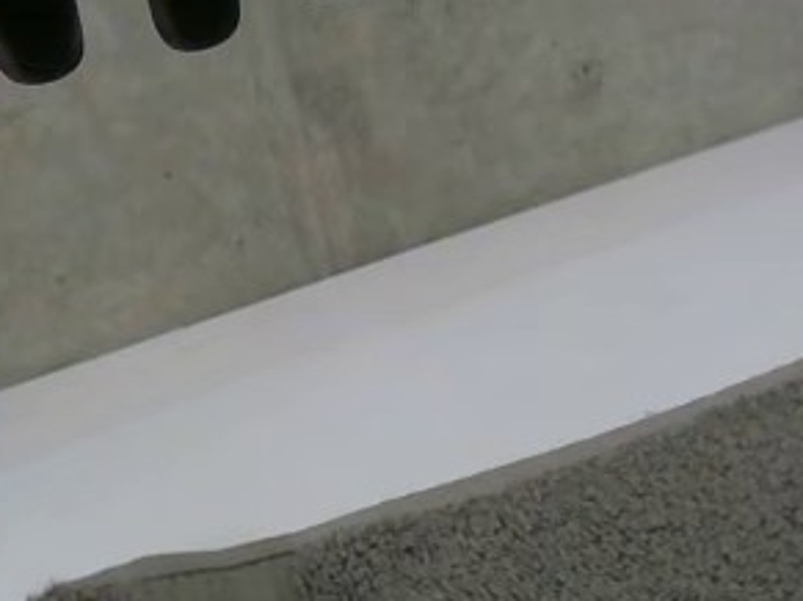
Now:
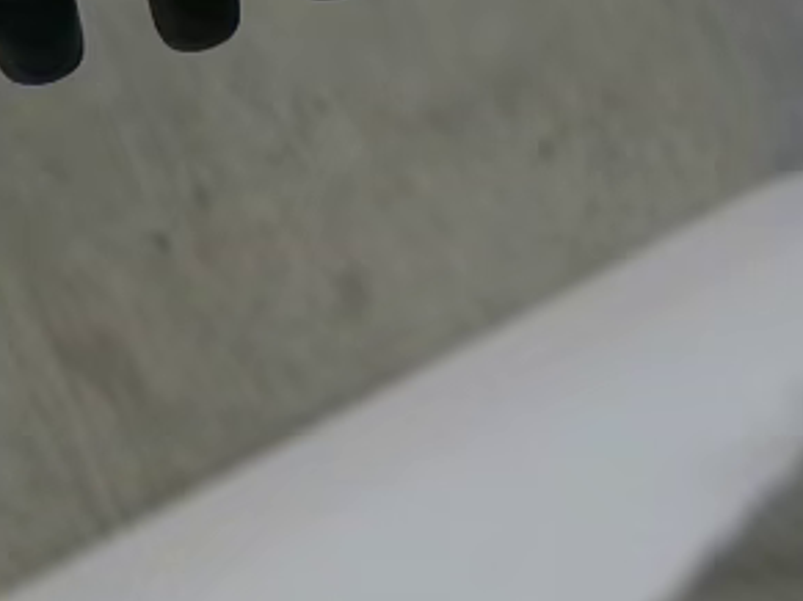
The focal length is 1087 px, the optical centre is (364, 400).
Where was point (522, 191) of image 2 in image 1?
[775, 3]
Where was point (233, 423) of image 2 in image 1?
[448, 190]
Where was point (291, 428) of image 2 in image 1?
[502, 206]
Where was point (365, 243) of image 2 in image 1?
[607, 31]
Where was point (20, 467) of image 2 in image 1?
[245, 195]
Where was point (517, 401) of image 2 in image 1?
[748, 202]
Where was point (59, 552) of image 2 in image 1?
[268, 285]
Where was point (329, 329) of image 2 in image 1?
[556, 113]
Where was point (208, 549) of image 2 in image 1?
[421, 296]
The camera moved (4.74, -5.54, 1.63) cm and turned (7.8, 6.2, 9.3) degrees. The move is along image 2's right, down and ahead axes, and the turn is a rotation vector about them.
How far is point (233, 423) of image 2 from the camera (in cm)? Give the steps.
In image 1: (448, 190)
Lens distortion: small
With the camera's turn undone = (448, 190) rotated by (-7.8, -6.2, -9.3) degrees = (308, 339)
Shift in y = 339 - 423 = -84 px
Pixels from centre = 339 - 400 = -61 px
Depth = (focal length · move down - pixels from centre · move ahead) / shift = (1087 · (-5.54) - (-61) · 1.63) / (-84) = (-6021.98 - (-99.43)) / (-84) = -5922.55 / (-84) = 70.5 cm
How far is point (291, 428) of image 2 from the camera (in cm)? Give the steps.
In image 1: (502, 206)
Lens distortion: small
With the camera's turn undone = (502, 206) rotated by (-7.8, -6.2, -9.3) degrees = (362, 346)
Shift in y = 346 - 428 = -82 px
Pixels from centre = 346 - 400 = -54 px
Depth = (focal length · move down - pixels from centre · move ahead) / shift = (1087 · (-5.54) - (-54) · 1.63) / (-82) = (-6021.98 - (-88.02)) / (-82) = -5933.96 / (-82) = 72.4 cm
